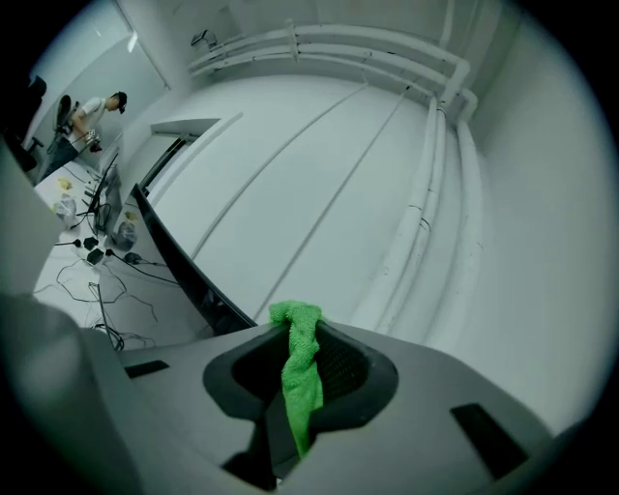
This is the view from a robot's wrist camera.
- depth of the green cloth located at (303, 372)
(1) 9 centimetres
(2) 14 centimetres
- 1
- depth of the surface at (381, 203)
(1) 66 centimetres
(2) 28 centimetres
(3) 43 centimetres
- 3
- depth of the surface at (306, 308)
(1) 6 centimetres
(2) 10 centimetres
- 2
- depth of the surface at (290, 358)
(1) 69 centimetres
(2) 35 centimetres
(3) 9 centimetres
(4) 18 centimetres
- 3
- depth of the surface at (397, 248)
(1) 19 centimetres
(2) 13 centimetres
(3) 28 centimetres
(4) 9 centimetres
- 3
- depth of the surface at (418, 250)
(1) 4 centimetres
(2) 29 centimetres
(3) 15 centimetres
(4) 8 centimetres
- 2
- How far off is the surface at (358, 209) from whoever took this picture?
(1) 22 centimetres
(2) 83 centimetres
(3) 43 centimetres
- 3
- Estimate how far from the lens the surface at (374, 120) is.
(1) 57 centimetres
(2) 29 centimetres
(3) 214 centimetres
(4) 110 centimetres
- 1
